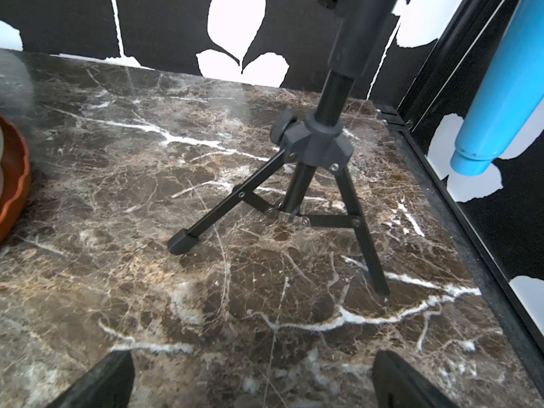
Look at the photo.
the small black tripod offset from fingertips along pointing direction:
0.086 metres
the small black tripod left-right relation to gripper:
right
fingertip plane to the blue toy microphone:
0.099 metres
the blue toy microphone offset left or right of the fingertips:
0.152 metres to the right
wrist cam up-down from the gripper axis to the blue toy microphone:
0.096 metres up
